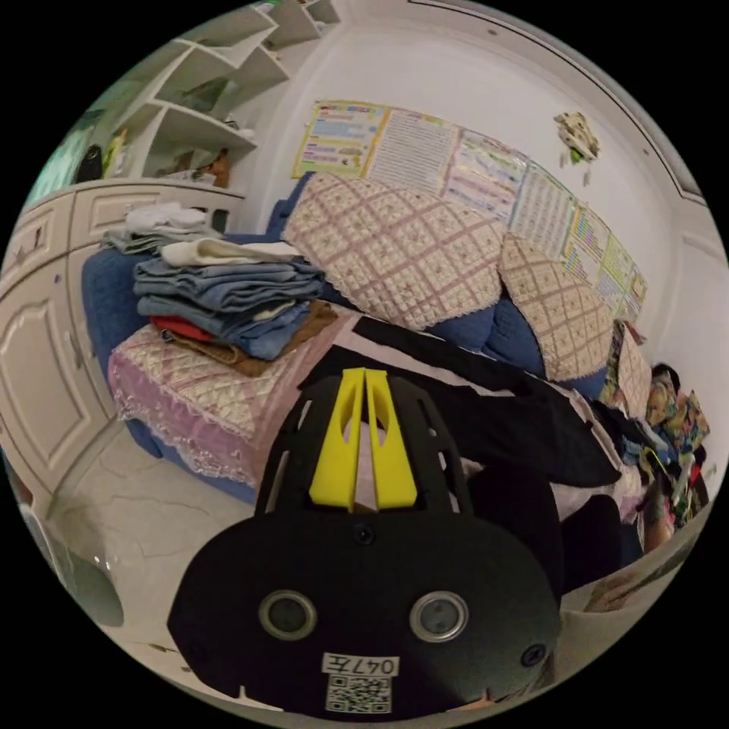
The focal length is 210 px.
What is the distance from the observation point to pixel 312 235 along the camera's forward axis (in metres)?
0.813

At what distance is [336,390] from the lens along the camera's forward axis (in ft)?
0.329

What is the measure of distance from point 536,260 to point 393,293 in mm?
834

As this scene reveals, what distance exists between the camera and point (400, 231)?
80.4 centimetres

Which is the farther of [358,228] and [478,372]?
[358,228]

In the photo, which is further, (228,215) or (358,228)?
(228,215)

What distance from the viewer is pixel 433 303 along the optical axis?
84.4cm

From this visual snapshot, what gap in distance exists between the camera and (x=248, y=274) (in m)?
0.342

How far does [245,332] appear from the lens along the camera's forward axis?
385 mm

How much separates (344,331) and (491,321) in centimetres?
74.5

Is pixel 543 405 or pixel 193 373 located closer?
pixel 193 373

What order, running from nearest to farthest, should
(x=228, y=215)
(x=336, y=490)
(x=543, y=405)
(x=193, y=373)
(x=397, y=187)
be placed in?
(x=336, y=490), (x=193, y=373), (x=543, y=405), (x=397, y=187), (x=228, y=215)

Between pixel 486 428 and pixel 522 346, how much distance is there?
0.712 meters

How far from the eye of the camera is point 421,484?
0.210ft

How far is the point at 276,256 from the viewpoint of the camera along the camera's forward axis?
1.283ft

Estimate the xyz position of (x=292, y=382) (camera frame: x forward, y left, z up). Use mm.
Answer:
(435, 154, -26)

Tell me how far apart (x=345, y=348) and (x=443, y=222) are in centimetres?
76.0

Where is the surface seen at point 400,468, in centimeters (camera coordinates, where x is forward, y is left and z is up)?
(7.0, -1.2, -3.4)

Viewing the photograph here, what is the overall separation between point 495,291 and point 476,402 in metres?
0.661

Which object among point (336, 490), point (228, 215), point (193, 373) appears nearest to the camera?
point (336, 490)

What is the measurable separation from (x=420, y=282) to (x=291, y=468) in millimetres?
894

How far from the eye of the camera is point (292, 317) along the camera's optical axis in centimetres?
56.5

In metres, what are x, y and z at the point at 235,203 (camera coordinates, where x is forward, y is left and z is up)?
(0.951, 0.822, 1.046)
